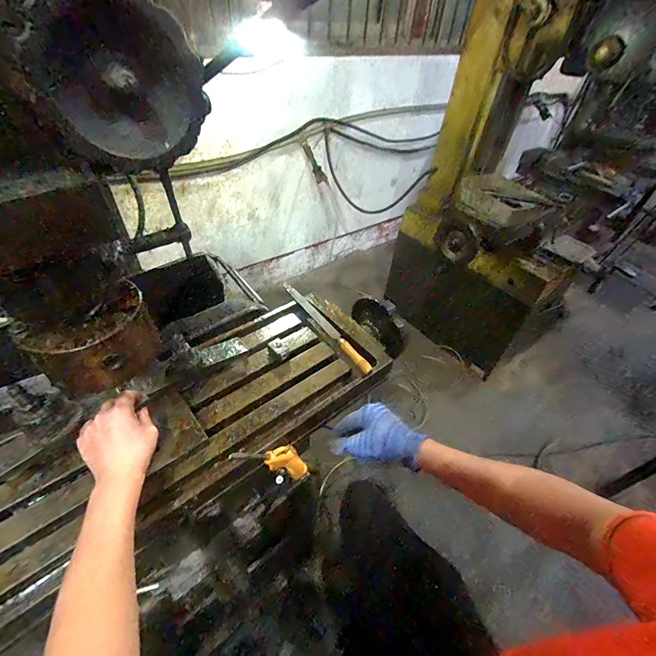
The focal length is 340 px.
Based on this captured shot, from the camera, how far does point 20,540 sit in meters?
0.429

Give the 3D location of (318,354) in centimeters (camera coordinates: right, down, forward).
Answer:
(-1.7, 4.9, 62.2)

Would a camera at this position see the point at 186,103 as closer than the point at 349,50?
Yes

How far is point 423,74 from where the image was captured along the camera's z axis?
6.520 feet

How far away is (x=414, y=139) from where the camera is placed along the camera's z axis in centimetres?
218.3

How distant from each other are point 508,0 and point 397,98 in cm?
102.0

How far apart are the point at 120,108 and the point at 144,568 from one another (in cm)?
57.9

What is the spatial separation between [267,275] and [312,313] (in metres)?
1.441

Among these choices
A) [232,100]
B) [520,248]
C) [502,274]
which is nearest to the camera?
[520,248]

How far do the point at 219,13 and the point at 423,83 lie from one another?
5.444 ft

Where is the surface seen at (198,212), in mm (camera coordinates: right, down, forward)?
(-610, -541, 1601)

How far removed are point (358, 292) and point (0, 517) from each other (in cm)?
230.6

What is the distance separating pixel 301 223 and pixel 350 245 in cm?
44.8

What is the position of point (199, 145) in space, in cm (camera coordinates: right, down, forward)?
(-53.6, -76.4, 142.7)

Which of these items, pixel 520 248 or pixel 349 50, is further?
pixel 349 50

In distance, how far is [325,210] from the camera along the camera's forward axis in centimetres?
207.0

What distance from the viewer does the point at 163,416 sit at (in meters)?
0.489

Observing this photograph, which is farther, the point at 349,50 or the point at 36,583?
the point at 349,50

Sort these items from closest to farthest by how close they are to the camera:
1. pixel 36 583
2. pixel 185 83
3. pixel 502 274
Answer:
1. pixel 185 83
2. pixel 36 583
3. pixel 502 274

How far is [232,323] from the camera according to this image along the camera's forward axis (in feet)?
2.131

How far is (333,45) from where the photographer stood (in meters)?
1.601

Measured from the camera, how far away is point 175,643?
471 mm

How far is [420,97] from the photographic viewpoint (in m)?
2.075
